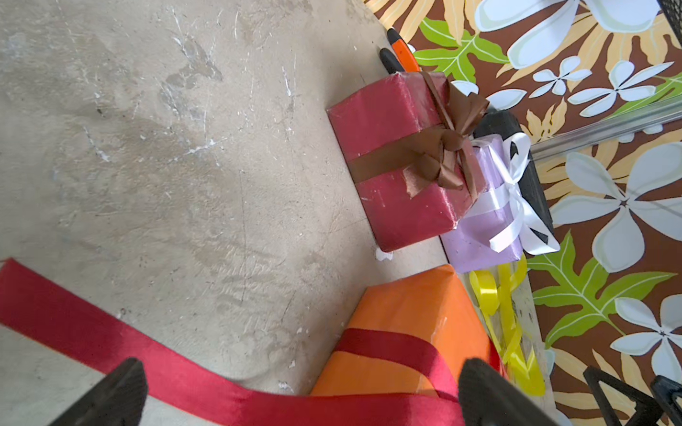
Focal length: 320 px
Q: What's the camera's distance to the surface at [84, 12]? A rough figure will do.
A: 6 inches
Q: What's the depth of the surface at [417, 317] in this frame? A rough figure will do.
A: 9 inches
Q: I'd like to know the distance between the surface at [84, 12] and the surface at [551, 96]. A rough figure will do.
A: 31 inches
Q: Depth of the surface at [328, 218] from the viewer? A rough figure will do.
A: 11 inches
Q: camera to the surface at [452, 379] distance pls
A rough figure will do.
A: 8 inches
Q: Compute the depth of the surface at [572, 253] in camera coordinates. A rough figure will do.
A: 30 inches
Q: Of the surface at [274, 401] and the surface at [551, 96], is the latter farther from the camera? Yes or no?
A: yes
